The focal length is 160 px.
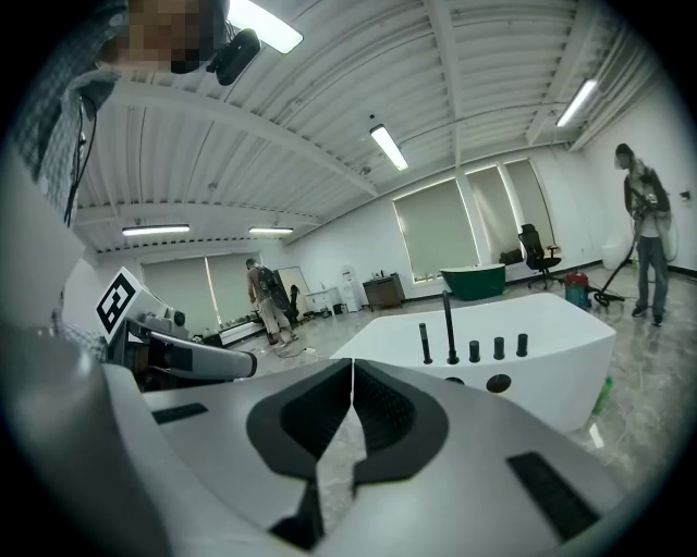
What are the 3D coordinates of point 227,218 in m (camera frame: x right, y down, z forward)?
(-2.743, -1.286, 2.988)

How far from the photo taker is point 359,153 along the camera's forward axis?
7.672ft

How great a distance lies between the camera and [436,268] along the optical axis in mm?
3673

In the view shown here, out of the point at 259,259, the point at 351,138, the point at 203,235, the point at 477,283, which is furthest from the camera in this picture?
the point at 259,259

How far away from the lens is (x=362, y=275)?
4.528m

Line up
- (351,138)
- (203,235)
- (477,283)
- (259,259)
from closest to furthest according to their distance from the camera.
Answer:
(351,138) < (477,283) < (203,235) < (259,259)

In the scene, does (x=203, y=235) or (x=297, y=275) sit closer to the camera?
(x=203, y=235)

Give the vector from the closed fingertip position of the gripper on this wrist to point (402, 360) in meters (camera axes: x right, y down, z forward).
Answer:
(0.265, 0.378, 0.661)

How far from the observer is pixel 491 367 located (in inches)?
19.79

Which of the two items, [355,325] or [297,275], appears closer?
[355,325]

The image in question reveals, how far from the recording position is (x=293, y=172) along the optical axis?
2359 millimetres

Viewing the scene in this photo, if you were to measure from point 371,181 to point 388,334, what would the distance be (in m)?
3.327

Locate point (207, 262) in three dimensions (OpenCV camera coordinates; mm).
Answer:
(-4021, -384, 3698)

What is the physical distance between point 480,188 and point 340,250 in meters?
3.890

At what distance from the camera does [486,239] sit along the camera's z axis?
2.932m

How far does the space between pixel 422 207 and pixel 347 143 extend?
2.358 m

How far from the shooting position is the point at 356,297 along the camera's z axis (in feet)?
14.810

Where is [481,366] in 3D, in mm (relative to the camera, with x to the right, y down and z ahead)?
(539, 373, 525)

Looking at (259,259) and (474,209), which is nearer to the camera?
(474,209)

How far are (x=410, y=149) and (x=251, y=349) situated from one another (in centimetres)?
508.8

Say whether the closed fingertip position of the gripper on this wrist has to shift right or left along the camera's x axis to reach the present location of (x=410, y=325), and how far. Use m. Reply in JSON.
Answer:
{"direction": "right", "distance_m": 0.501}

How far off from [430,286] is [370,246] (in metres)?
1.825

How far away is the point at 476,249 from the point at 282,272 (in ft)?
17.618

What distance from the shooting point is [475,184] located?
283.8 cm

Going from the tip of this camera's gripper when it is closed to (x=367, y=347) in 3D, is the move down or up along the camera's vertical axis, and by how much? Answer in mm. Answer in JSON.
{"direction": "down", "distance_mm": 437}

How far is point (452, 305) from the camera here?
2.883 m

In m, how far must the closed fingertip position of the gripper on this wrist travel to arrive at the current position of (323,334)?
3.356
